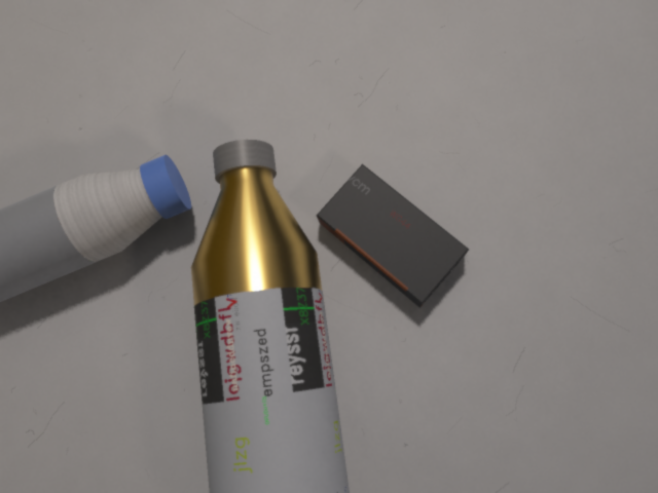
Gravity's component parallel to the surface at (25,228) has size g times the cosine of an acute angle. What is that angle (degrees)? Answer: 86
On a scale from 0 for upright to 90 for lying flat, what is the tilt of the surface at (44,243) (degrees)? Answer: 58
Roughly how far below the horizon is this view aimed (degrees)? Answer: 77
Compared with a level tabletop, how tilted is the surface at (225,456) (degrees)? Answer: 31
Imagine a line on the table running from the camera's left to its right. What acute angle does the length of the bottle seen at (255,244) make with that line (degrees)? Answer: 82
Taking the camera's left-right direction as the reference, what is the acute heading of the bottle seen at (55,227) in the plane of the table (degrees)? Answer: 22
